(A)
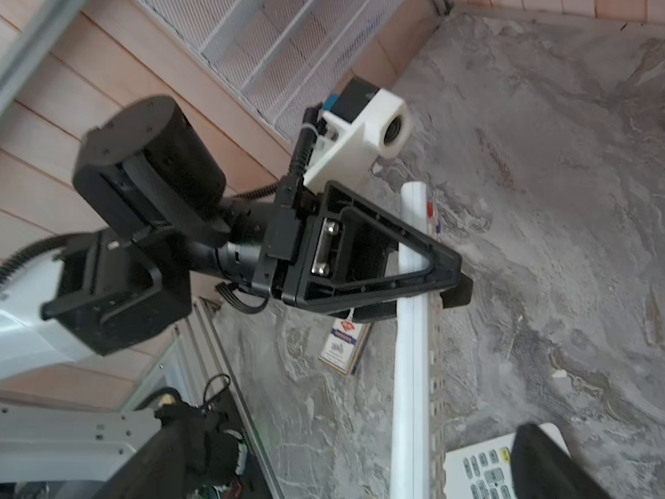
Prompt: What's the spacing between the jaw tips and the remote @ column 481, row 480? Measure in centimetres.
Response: roughly 34.1 cm

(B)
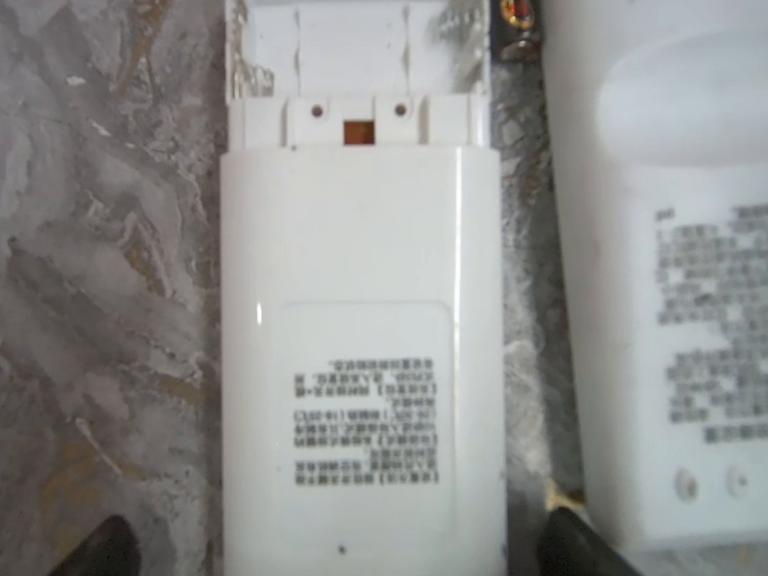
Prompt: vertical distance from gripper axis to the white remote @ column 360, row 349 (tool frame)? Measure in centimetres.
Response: up by 3.9 cm

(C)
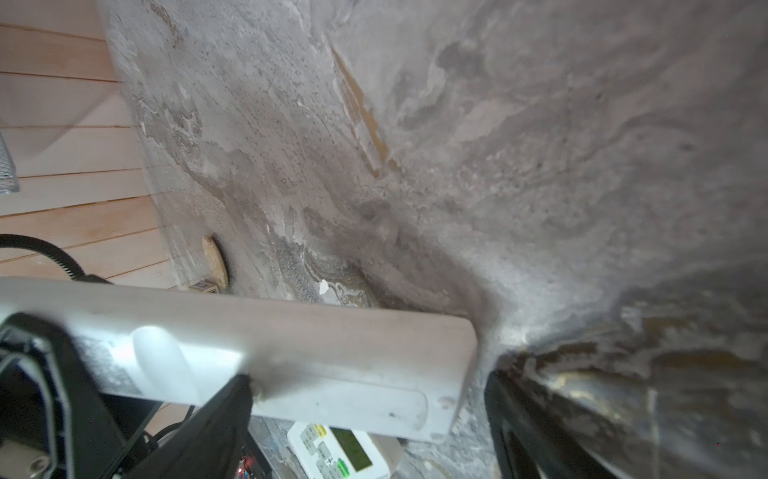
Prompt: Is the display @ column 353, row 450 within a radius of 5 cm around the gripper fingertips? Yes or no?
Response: no

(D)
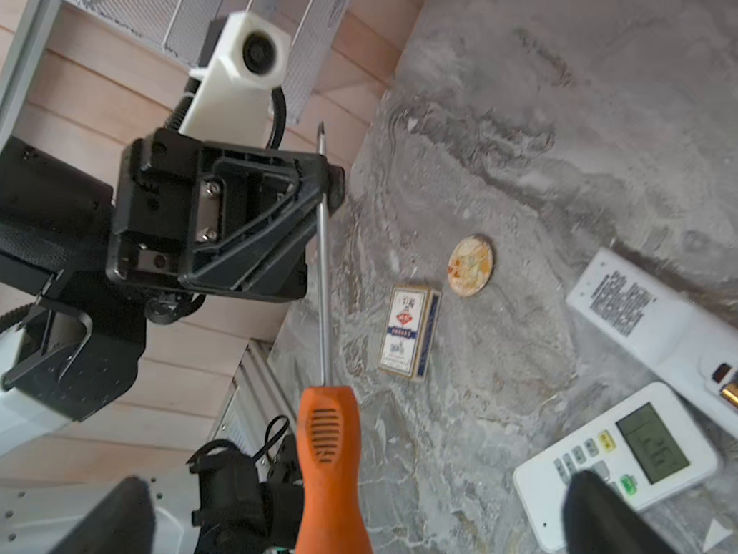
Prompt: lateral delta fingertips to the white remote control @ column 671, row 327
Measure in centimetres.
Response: right by 20.8 cm

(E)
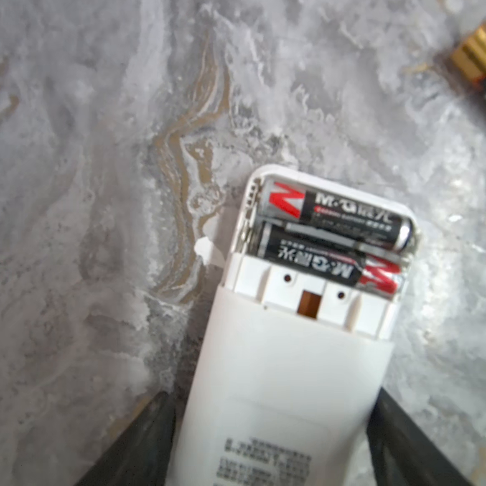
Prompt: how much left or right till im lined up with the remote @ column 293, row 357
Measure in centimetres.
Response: right by 0.7 cm

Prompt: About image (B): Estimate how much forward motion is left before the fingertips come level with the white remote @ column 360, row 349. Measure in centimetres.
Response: roughly 0.7 cm

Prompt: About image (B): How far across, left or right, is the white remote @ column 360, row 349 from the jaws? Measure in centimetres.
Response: right by 0.5 cm

